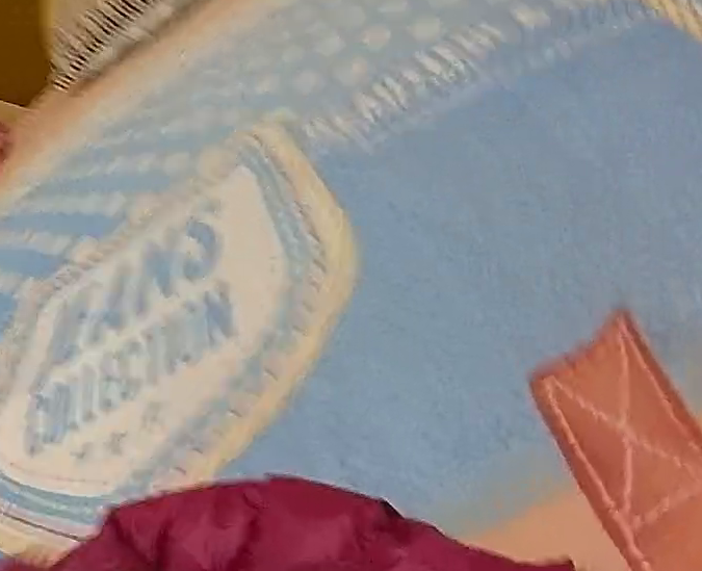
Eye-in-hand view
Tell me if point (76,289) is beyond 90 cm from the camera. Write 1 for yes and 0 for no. 0
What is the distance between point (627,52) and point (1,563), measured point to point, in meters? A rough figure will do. 0.48
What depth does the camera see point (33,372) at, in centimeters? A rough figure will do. 43
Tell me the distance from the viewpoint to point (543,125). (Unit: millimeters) 332
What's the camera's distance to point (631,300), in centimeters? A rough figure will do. 23
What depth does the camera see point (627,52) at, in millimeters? 347
